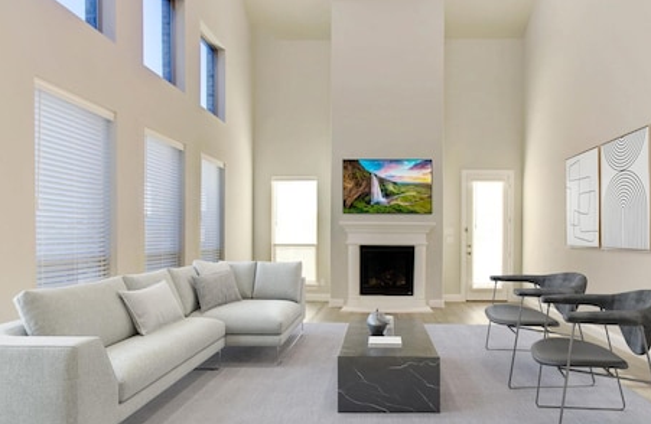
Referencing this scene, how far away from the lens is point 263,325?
3.94 m

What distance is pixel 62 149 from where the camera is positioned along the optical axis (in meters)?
3.76

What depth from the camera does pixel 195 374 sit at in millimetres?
3788

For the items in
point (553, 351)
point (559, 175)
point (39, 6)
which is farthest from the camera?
point (559, 175)

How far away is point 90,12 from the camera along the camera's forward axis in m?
4.28

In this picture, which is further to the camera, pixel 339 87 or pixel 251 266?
pixel 339 87

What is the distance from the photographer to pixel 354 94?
7425 millimetres

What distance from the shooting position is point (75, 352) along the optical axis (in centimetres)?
209

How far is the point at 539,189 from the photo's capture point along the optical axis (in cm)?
689

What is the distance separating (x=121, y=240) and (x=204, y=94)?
3.14m

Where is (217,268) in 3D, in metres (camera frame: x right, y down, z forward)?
(-1.10, 0.60, 4.82)

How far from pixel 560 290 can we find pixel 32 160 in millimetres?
4099

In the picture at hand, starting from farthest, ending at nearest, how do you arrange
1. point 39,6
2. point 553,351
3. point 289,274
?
point 289,274, point 39,6, point 553,351

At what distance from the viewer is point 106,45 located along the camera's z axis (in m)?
4.22

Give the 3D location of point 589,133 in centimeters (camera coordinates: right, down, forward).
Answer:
(305, -90, 514)

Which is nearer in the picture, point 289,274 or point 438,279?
point 289,274

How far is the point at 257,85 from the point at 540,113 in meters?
4.85

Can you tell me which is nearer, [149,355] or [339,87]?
[149,355]

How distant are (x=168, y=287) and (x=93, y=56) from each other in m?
1.98

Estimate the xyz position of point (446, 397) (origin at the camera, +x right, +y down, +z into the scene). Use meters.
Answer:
(0.85, 1.30, 3.09)

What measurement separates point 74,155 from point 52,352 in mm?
2251

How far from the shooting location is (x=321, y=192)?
8.23 metres

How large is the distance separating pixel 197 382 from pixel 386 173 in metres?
4.55
